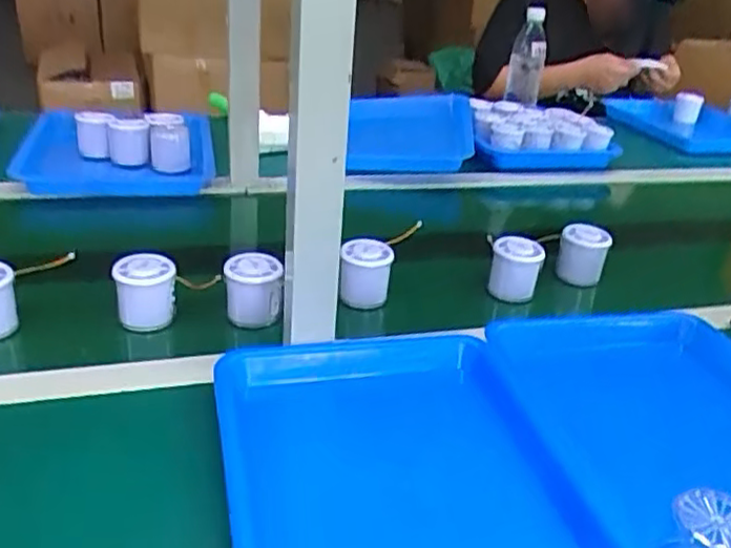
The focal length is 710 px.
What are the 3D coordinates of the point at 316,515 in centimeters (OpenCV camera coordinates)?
(-4.8, 24.0, 70.2)

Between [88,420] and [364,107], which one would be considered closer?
[88,420]

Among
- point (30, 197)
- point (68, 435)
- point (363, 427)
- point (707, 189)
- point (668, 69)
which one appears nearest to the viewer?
point (68, 435)

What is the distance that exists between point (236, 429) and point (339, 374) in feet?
0.367

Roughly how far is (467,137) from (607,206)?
321 mm

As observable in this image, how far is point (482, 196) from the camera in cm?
126.2

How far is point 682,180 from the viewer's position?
4.566ft

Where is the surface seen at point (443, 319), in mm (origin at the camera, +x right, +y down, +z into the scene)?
(94, 55, 856)

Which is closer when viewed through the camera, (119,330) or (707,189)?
(119,330)

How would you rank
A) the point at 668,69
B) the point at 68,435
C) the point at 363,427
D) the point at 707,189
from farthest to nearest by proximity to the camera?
the point at 668,69 → the point at 707,189 → the point at 363,427 → the point at 68,435

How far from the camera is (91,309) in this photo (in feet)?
2.331

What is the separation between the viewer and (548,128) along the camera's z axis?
134.5cm

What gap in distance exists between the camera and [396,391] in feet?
2.144

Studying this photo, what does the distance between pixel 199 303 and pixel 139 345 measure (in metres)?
0.073

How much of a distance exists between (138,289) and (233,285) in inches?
3.55

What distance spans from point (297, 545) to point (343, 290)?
0.264 m

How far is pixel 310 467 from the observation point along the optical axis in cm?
68.1

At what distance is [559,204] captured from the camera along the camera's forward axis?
131.0cm

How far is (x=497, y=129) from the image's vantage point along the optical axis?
130.8 centimetres

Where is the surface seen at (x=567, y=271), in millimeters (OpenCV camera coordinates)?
(249, -3, 873)

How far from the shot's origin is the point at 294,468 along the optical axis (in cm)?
67.9

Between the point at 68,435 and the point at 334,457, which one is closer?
the point at 68,435

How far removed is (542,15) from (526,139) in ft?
1.435
